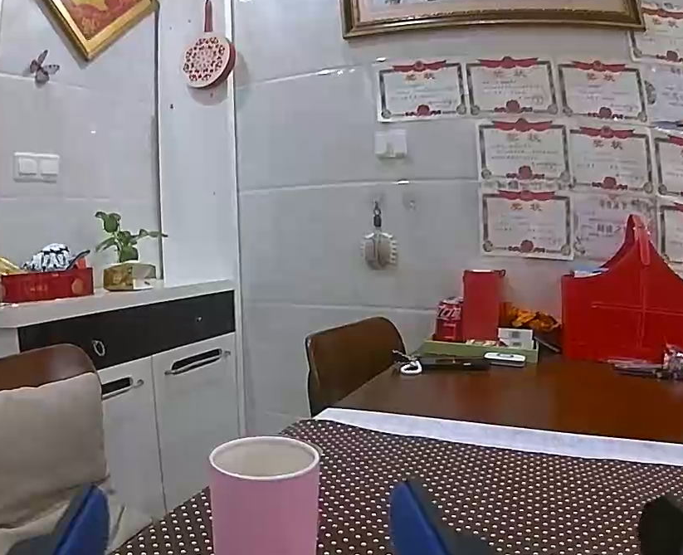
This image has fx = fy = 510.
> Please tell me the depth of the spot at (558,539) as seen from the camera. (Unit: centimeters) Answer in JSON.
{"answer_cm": 40.7}
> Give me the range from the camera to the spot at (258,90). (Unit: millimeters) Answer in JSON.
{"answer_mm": 1730}
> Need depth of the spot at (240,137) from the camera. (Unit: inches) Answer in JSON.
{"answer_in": 69.6}
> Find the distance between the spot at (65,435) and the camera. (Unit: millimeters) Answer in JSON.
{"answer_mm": 841}
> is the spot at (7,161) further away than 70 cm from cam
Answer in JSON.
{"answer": true}
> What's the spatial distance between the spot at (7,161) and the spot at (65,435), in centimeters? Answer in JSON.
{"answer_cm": 88.8}
